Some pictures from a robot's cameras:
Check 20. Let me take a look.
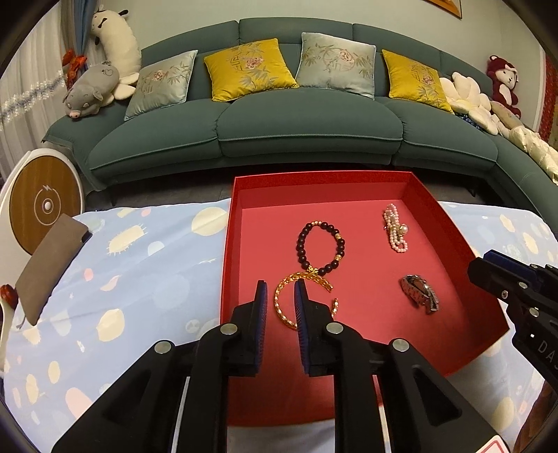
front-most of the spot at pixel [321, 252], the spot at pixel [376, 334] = the spot at pixel [376, 334]
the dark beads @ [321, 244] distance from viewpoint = 9 in
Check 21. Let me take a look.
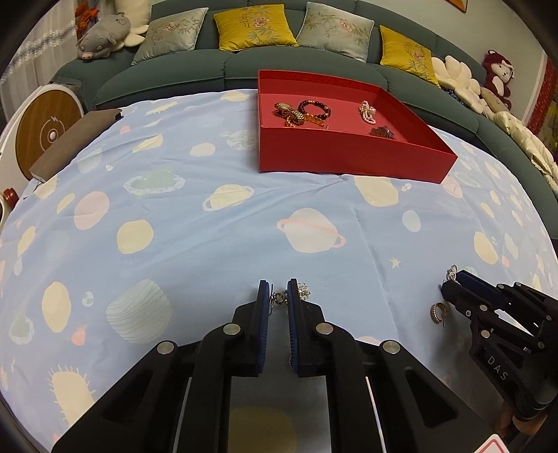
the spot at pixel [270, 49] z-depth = 29 in
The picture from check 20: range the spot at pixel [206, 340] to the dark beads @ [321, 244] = 7 in
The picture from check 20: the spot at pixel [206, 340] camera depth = 3 in
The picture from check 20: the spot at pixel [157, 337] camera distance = 6 in
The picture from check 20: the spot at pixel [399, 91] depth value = 33 in
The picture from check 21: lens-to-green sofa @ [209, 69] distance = 26 in
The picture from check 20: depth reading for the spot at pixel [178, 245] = 9 in
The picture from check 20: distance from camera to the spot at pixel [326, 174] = 10 in
